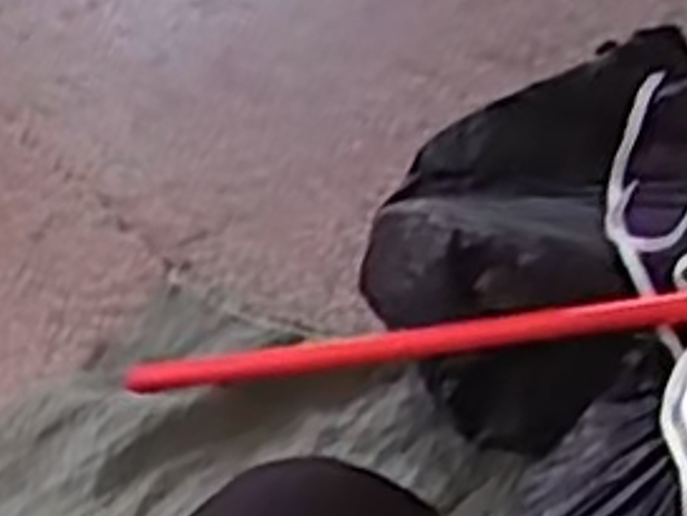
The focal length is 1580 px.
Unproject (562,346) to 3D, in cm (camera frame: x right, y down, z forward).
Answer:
(15.2, 6.2, 111.6)

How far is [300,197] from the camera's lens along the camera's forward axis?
1.42 meters

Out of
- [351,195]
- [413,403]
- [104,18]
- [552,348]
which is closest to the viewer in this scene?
[552,348]

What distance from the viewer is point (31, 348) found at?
1344 mm

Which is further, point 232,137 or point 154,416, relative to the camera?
point 232,137

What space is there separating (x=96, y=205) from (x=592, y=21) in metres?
0.54

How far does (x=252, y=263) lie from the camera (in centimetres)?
138.2

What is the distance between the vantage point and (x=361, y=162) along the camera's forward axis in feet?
4.86

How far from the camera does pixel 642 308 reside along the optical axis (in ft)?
3.53

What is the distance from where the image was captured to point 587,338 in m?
1.11

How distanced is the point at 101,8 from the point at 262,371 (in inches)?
24.36

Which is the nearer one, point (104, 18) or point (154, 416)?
point (154, 416)

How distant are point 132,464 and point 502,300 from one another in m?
0.31

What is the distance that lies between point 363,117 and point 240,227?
7.64 inches

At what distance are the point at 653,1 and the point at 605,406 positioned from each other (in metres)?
0.70

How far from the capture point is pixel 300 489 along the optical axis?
2.025ft

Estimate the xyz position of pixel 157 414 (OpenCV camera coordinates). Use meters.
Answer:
(-0.145, 0.121, 1.219)

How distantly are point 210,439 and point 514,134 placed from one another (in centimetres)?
33.6

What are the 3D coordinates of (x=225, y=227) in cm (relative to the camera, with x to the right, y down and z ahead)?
(-10.6, -2.7, 141.4)

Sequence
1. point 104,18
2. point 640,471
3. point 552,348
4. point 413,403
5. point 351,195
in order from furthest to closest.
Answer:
point 104,18 → point 351,195 → point 413,403 → point 552,348 → point 640,471

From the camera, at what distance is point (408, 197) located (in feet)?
4.11

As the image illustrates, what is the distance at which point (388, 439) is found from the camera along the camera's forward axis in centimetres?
124.8
